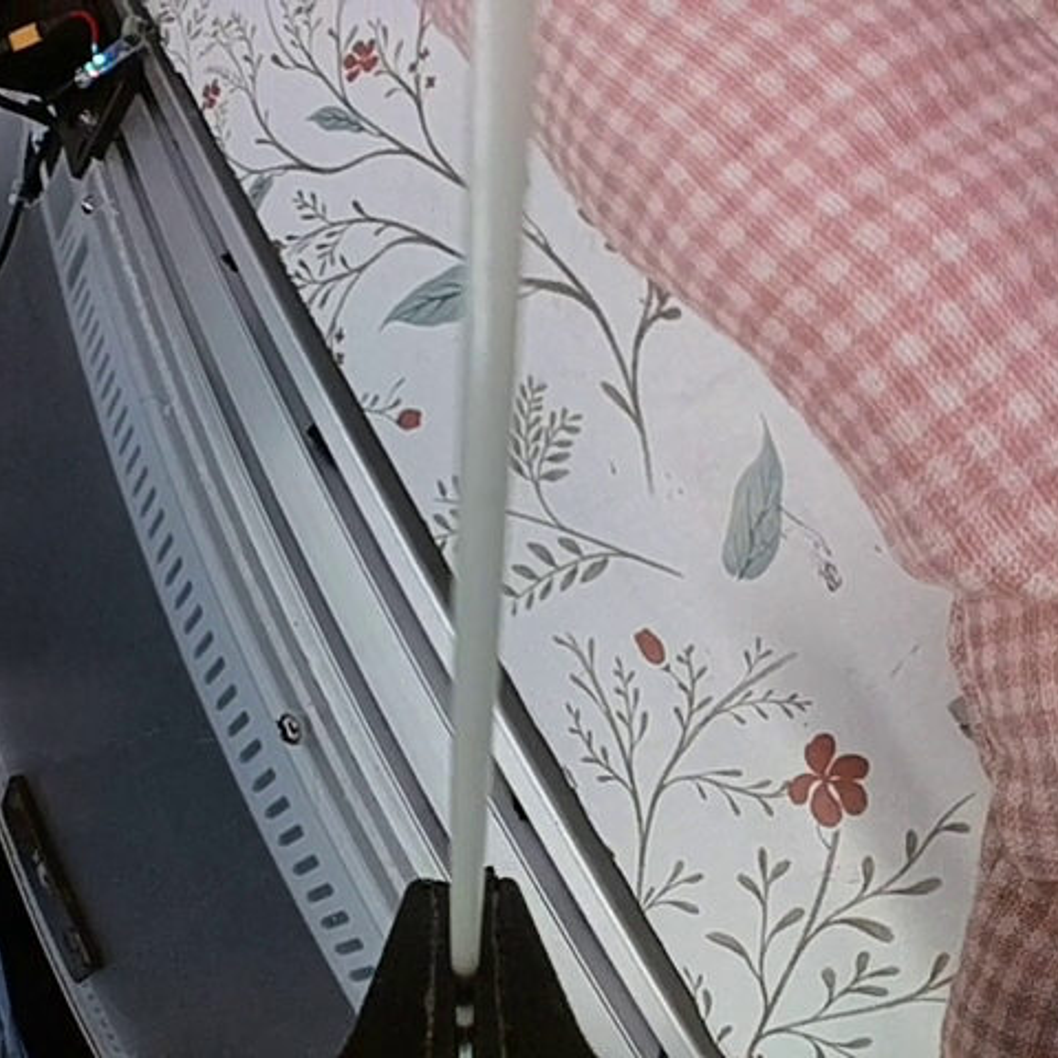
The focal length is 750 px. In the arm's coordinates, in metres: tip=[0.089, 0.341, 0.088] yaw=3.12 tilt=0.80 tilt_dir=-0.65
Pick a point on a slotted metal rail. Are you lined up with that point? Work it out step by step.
Slotted metal rail: at (188, 662)
Spot straight below the gripper: (692, 757)
Gap right in the picture: about -0.200 m
Gap up in the picture: about 0.001 m
Picture right, in the arm's axes = (cos(yaw), sin(yaw)) = (cos(3.12), sin(3.12)) = (-1.000, 0.022)
Picture up, in the arm's axes = (-sin(yaw), cos(yaw)) = (-0.022, -1.000)
Move = gap right * picture right + gap up * picture up = -0.200 * (-1.000, 0.022) + 0.001 * (-0.022, -1.000) = (0.200, -0.005) m
Target = tip + move = (0.089, 0.341) + (0.200, -0.005) = (0.289, 0.336) m
Distance to move = sqrt(0.200^2 + (-0.005)^2) = 0.200 m
Lined up (within 0.02 m)? 0.200 >= 0.02, so no
